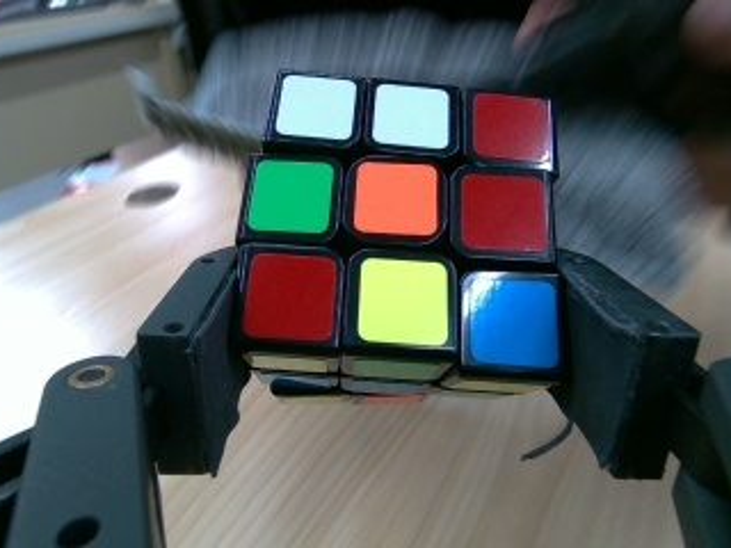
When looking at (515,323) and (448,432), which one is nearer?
(515,323)

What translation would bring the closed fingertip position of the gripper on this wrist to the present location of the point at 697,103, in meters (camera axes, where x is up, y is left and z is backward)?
(0.050, -0.091, -0.033)

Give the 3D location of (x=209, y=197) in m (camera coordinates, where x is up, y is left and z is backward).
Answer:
(0.070, 0.143, -0.446)

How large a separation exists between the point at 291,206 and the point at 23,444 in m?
0.057

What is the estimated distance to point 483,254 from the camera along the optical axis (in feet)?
0.308

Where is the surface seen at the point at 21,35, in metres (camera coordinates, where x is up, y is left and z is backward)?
(0.664, 0.956, -1.319)

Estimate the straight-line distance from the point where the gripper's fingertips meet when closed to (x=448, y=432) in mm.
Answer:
129

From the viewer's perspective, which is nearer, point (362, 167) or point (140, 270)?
point (362, 167)

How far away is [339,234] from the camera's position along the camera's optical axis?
0.311 feet

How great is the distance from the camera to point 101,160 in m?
2.004

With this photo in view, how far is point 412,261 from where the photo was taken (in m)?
0.092

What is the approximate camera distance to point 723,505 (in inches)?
2.50

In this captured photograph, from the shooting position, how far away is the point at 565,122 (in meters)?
0.151

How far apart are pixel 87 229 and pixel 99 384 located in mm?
394

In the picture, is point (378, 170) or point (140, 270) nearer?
point (378, 170)

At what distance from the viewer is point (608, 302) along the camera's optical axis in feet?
0.266

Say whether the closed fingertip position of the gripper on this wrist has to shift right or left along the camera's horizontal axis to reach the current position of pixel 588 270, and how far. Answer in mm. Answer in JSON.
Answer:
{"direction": "right", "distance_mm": 38}

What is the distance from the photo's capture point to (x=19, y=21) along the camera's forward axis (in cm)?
137.1

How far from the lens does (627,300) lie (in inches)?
3.21

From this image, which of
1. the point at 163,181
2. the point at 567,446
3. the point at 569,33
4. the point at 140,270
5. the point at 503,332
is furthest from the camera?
the point at 163,181

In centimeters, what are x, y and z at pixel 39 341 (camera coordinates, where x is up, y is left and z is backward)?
(-4.0, 19.4, -28.4)

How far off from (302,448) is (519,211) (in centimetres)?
15.6

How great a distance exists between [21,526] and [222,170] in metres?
0.484

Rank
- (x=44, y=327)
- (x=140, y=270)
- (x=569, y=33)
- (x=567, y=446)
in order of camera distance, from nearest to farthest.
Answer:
1. (x=569, y=33)
2. (x=567, y=446)
3. (x=44, y=327)
4. (x=140, y=270)

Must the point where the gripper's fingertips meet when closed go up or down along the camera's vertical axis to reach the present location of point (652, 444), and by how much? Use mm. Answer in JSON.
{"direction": "down", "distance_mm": 23}

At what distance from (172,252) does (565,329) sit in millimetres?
329

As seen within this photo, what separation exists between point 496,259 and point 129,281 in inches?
11.97
